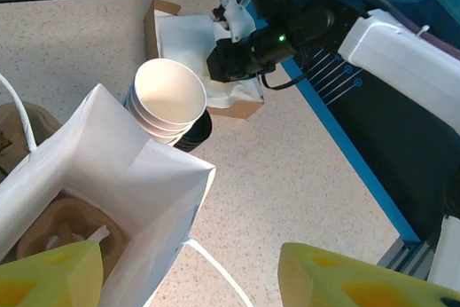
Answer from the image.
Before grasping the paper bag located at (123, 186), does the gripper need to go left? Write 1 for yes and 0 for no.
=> 1
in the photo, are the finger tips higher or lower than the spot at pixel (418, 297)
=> higher
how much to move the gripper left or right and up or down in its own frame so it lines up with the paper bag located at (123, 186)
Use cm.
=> 6.4 left; 12.5 down
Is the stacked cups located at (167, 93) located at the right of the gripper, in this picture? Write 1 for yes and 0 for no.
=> 0
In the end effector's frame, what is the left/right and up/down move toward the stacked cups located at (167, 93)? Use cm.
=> 3.0 left; 8.6 down
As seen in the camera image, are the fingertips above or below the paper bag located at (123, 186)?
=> below
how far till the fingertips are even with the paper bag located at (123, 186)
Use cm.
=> 20.4
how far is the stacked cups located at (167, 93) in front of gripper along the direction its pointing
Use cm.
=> 35.5
